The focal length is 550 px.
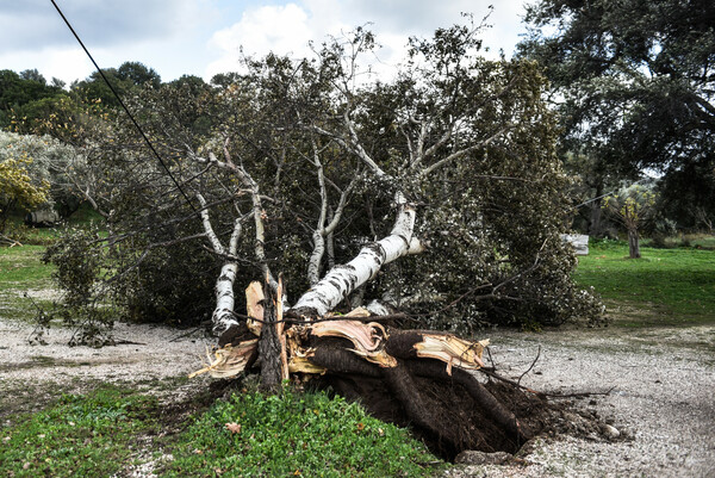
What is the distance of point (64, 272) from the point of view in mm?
7512

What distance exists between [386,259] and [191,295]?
3792mm

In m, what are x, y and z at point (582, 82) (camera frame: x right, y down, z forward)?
(5.47, -3.80, 13.30)

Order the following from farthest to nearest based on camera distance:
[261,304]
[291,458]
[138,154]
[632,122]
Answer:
1. [632,122]
2. [138,154]
3. [261,304]
4. [291,458]

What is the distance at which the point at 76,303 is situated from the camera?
7508mm

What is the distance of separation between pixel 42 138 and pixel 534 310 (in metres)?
22.0

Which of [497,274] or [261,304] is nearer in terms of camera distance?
[261,304]

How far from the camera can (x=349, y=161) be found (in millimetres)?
9844

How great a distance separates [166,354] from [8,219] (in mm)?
21682

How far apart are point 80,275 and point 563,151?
41.3 feet

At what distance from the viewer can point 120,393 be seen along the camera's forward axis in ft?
17.3

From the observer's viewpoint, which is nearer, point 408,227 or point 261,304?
point 261,304

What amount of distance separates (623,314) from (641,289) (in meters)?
3.50

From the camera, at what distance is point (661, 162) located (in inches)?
595

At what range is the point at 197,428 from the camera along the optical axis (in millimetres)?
4039

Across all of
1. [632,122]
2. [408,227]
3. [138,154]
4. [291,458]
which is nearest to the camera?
[291,458]

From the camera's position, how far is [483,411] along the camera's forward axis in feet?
15.2

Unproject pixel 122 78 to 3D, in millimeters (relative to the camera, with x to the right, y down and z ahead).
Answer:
(-19464, -13304, 45188)

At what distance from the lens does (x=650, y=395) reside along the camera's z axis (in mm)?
5500

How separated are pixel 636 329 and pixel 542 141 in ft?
12.2

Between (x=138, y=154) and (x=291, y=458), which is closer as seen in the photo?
(x=291, y=458)

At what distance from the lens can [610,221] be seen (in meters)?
28.7

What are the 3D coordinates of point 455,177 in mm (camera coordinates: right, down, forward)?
(1726, -1088, 9594)
